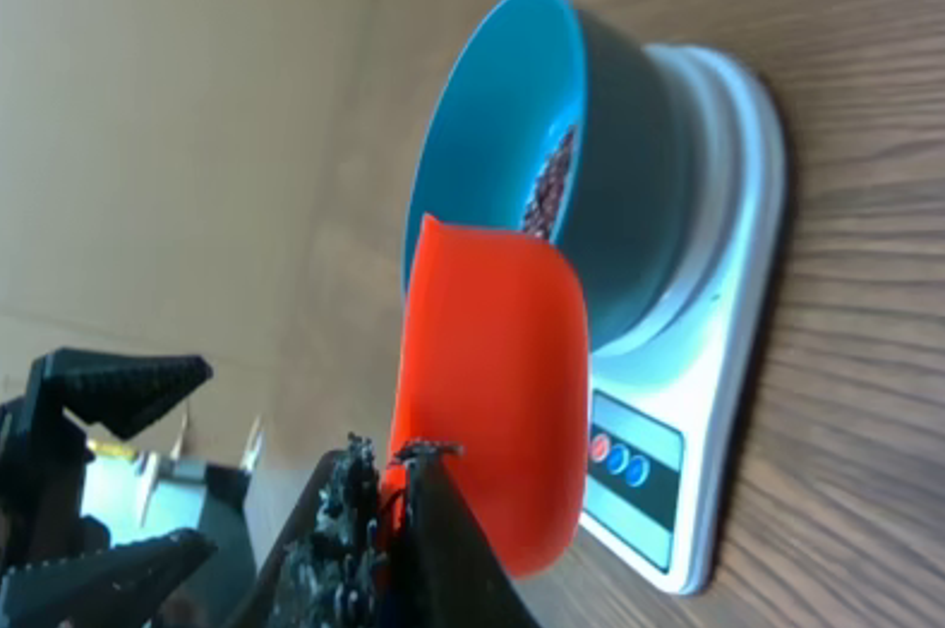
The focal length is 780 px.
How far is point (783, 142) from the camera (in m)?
0.312
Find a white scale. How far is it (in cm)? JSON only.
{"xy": [667, 370], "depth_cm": 30.9}
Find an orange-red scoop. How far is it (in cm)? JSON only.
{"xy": [492, 346], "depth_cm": 12.3}
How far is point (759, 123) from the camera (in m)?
0.299
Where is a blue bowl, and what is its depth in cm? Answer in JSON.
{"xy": [550, 75], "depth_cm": 37.8}
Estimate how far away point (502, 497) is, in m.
0.116
